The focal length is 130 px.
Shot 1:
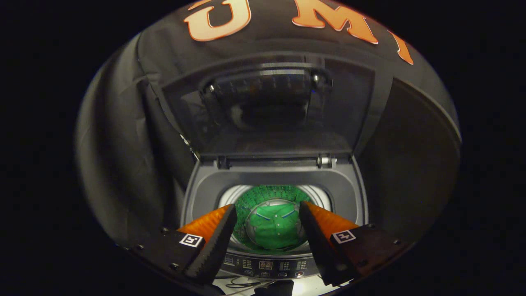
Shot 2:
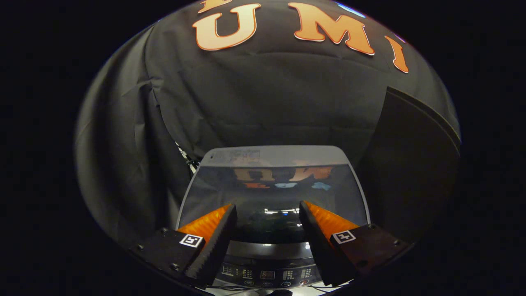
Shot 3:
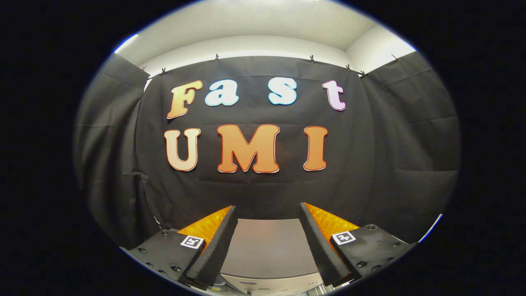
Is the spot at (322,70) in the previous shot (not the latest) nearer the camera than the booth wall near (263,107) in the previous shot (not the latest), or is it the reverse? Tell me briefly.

The closer one is the spot at (322,70) in the previous shot (not the latest).

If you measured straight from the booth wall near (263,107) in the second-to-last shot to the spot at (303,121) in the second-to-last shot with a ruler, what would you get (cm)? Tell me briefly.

Somewhere around 19.6 cm.

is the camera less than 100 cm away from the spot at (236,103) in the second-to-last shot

Yes

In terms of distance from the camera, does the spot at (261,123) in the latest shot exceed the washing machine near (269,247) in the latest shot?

Yes

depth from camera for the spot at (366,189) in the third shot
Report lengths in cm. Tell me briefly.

83.5 cm from the camera.

